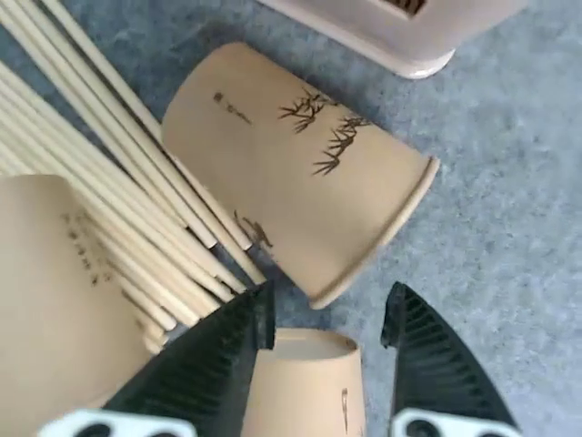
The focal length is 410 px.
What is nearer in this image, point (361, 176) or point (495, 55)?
point (361, 176)

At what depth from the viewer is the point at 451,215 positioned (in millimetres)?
199

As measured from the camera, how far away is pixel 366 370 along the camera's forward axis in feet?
0.69

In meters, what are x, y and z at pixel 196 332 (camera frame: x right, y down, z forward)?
(-0.026, 0.029, 0.104)

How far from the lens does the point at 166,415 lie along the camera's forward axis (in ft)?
0.26

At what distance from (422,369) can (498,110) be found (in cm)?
14.6

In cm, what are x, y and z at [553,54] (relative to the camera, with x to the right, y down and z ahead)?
(11.5, -7.5, 18.7)

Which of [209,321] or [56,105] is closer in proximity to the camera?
[209,321]

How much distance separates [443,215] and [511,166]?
0.127 feet

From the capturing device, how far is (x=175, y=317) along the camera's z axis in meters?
0.20

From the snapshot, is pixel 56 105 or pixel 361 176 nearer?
pixel 361 176

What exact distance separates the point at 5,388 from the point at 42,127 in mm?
118

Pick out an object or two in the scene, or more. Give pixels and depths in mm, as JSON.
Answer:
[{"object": "basket", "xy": [291, 167], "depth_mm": 141}]

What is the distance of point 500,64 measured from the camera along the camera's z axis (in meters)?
0.19

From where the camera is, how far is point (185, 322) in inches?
8.00

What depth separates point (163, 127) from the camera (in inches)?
6.72

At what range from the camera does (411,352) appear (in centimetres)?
9.7
